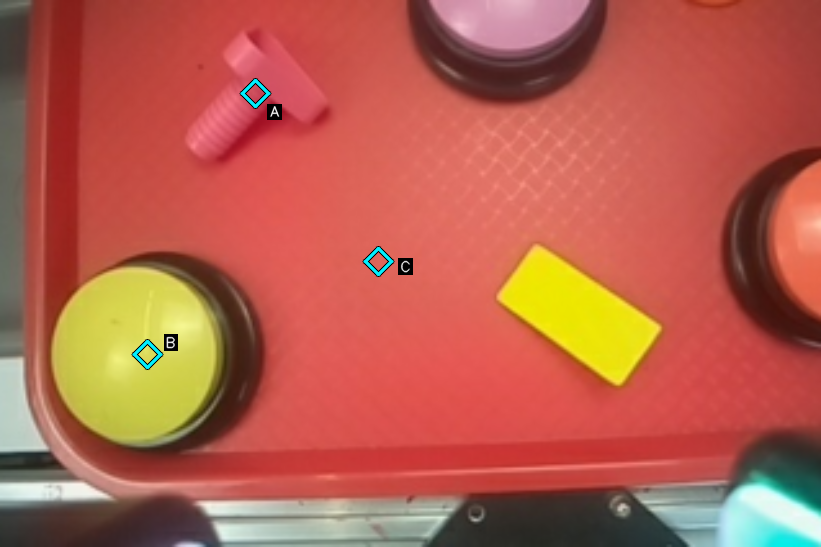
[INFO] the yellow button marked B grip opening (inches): 2.7
